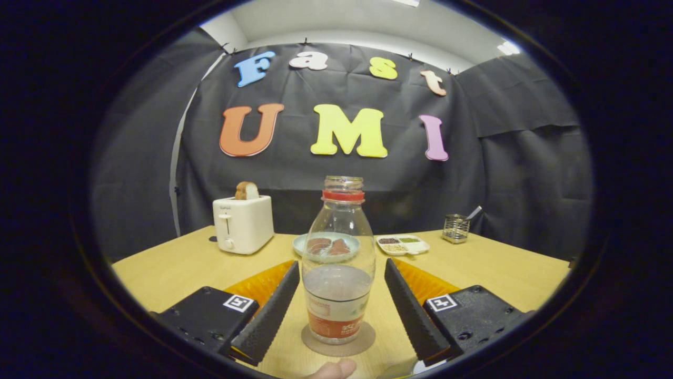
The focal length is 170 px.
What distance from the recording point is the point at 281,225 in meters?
0.675

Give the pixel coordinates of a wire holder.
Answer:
(455, 227)

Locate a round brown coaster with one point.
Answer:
(339,349)

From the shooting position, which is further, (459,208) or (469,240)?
(459,208)

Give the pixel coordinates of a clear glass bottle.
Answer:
[339,263]

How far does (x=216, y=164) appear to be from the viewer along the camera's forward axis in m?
0.635

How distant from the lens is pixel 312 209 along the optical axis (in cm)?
69.1

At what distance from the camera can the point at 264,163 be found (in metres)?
0.672

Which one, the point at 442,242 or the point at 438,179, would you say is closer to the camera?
the point at 442,242

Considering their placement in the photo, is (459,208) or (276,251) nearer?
(276,251)

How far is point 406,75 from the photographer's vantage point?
0.785m

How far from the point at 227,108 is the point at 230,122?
0.386ft

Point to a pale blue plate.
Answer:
(300, 244)

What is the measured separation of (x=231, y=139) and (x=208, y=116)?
10.28 inches

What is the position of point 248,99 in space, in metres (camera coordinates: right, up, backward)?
(-0.458, 0.530, -0.664)

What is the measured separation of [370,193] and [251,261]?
54.7cm

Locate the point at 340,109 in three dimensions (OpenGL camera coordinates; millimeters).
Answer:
(19, 438, -726)

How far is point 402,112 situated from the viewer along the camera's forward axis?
76.4 centimetres

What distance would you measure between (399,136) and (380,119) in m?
0.133

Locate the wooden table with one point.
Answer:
[500, 269]

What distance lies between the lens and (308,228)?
0.689 m

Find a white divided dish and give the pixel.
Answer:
(402, 243)

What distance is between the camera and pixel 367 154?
2.383ft
